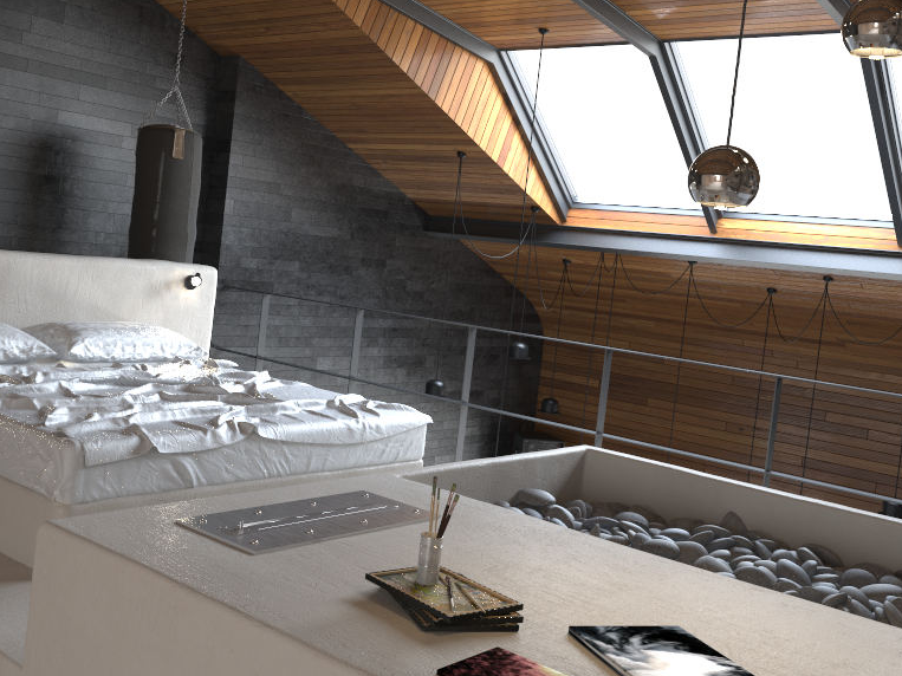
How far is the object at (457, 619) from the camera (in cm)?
222.6
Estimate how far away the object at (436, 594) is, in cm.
222.6
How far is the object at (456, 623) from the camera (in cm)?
222.6
